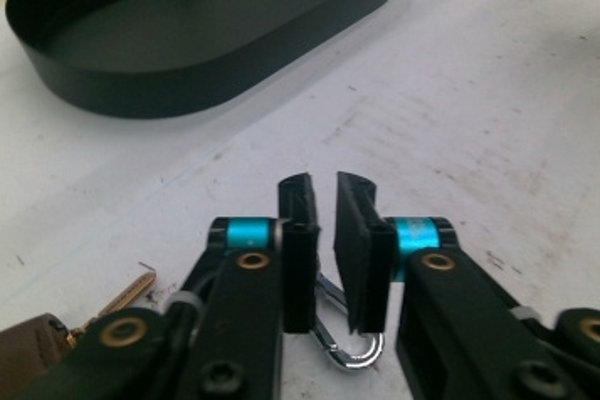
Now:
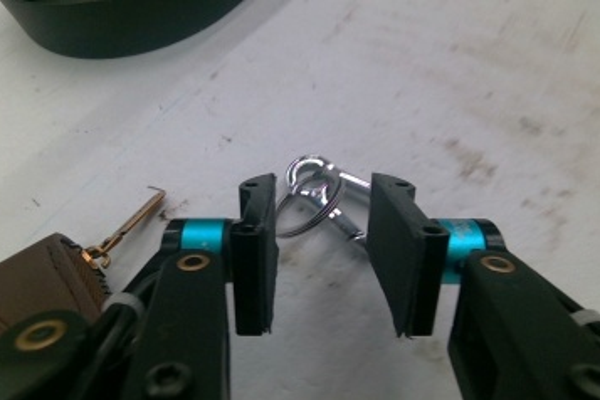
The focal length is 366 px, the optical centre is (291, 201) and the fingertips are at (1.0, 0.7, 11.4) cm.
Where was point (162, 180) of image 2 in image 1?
[154, 258]
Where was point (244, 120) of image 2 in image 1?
[241, 209]
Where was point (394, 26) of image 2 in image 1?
[388, 140]
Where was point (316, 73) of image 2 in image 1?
[314, 172]
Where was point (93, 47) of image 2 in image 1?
[104, 106]
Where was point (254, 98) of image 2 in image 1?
[253, 187]
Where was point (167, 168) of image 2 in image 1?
[160, 246]
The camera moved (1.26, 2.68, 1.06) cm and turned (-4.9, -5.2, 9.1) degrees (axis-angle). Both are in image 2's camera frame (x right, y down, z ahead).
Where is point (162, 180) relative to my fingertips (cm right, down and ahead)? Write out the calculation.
Same point in image 1: (154, 258)
Lens distortion: small
Corrected for the turn = (154, 258) rotated by (4.9, 5.2, -9.1) degrees = (200, 243)
Disparity in y = 243 − 180 = 63 px
Pixels from centre = 243 − 201 = 42 px
Depth = (focal length × move down − pixels from centre × move ahead) ÷ disparity = (366 × 2.68 − 42 × 1.06) ÷ 63 = (980.88 − 44.52) ÷ 63 = 936.36 ÷ 63 = 14.9 cm
Right of the camera = (x − centre x) × depth ÷ focal length = (162 − 291) × 14.9 ÷ 366 = -5.3 cm
Down from the camera = (y − centre y) × depth ÷ focal length = (180 − 201) × 14.9 ÷ 366 = -0.9 cm
From the fingertips = (right, down, depth) − fingertips = (-5.3, -0.9, 14.9) − (1.0, 0.7, 11.4) = (-6.3, -1.6, 3.5) cm
Would closing now pinch that exact spot? no
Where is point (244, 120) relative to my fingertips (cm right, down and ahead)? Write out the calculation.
Same point in image 1: (241, 209)
Lens distortion: small
Corrected for the turn = (241, 209) rotated by (4.9, 5.2, -9.1) degrees = (274, 183)
Disparity in y = 183 − 120 = 63 px
Pixels from centre = 183 − 201 = -18 px
Depth = (focal length × move down − pixels from centre × move ahead) ÷ disparity = (366 × 2.68 − (-18) × 1.06) ÷ 63 = (980.88 − (-19.08)) ÷ 63 = 999.96 ÷ 63 = 15.9 cm
Right of the camera = (x − centre x) × depth ÷ focal length = (244 − 291) × 15.9 ÷ 366 = -2.0 cm
Down from the camera = (y − centre y) × depth ÷ focal length = (120 − 201) × 15.9 ÷ 366 = -3.5 cm
From the fingertips = (right, down, depth) − fingertips = (-2.0, -3.5, 15.9) − (1.0, 0.7, 11.4) = (-3.0, -4.2, 4.5) cm
Would closing now pinch that exact spot? no
